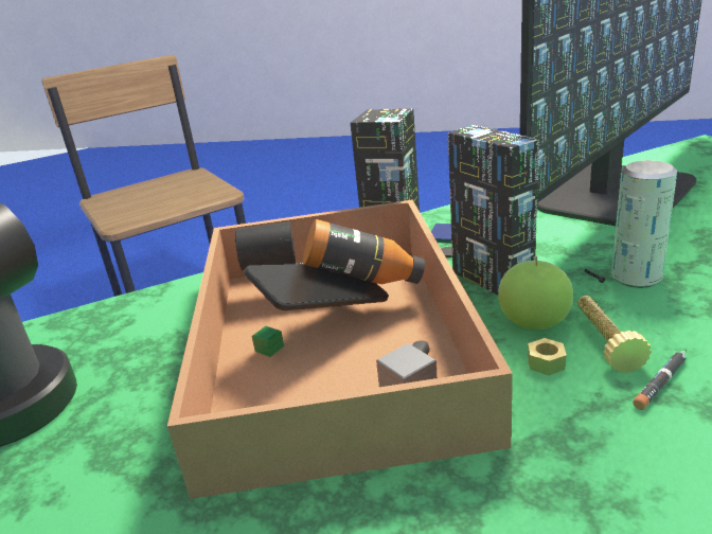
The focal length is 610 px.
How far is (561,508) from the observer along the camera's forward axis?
1.448 ft

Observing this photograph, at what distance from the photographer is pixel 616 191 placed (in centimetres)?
92.4

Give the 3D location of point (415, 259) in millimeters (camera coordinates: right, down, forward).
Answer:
(66, -9, 681)

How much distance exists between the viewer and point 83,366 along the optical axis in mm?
667

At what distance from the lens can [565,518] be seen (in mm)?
433

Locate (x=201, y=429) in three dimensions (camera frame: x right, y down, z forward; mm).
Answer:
(-115, 121, 453)

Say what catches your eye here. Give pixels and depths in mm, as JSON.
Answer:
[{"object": "box", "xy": [492, 202], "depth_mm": 666}, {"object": "nut", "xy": [547, 356], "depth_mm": 572}, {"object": "can", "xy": [643, 223], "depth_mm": 655}]

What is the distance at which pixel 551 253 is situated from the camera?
2.588 feet

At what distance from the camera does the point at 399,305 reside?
2.320 feet

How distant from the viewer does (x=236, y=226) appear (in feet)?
2.573

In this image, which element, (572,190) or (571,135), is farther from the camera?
(572,190)

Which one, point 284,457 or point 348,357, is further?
point 348,357

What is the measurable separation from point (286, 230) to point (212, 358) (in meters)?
0.179

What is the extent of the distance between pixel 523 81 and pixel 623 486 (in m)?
0.397

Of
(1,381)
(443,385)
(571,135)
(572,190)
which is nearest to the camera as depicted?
(443,385)

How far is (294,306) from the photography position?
58.3cm

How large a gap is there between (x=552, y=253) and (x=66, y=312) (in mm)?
630

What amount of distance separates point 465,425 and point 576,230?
45.4cm
